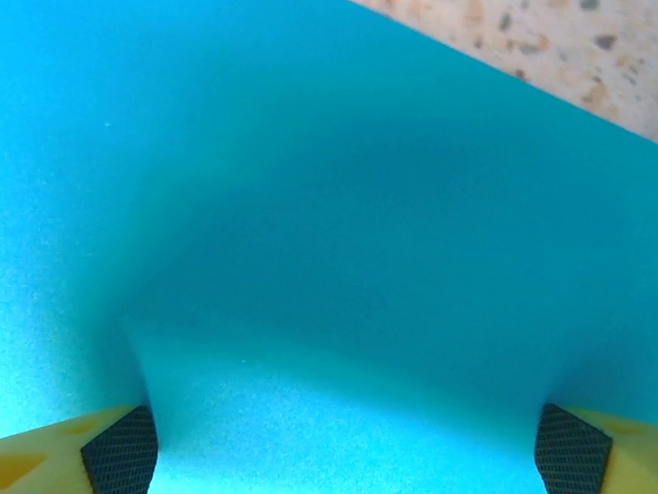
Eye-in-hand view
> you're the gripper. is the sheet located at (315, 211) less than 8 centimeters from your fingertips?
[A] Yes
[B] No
[A]
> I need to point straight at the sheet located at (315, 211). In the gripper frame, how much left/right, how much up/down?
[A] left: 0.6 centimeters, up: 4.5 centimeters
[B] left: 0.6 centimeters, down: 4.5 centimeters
[A]
